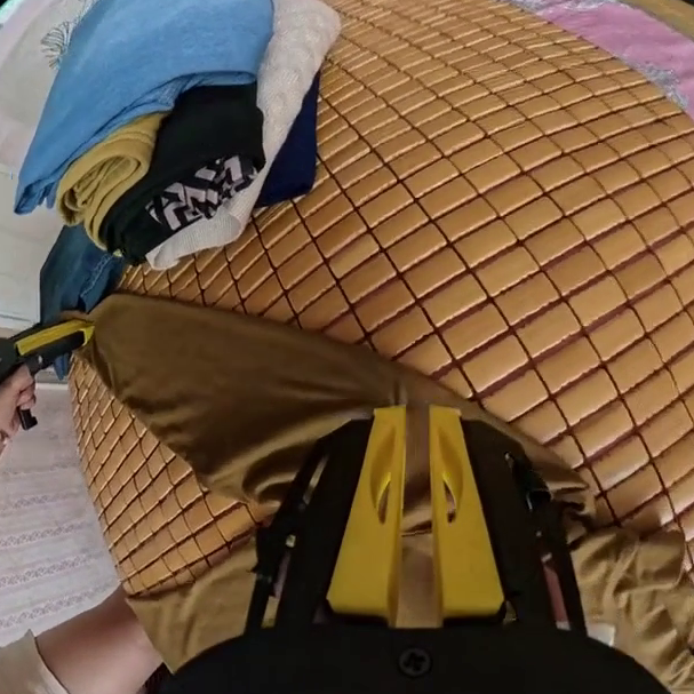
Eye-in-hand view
From the spot at (595, 385), how far is the spot at (478, 145)?
A) 52mm
B) 191mm
C) 100mm
Answer: B
Estimate the camera's range to the spot at (247, 403).
A) 890mm
B) 1700mm
C) 466mm
D) 244mm
Answer: D
need distance the spot at (389, 224) to the spot at (225, 435)
A) 1816mm
B) 420mm
C) 202mm
D) 873mm
Answer: C
Depth estimate for the spot at (225, 435), please.
A) 52mm
B) 114mm
C) 249mm
Answer: C
Say the depth of the spot at (278, 231).
A) 76mm
B) 262mm
C) 141mm
Answer: B
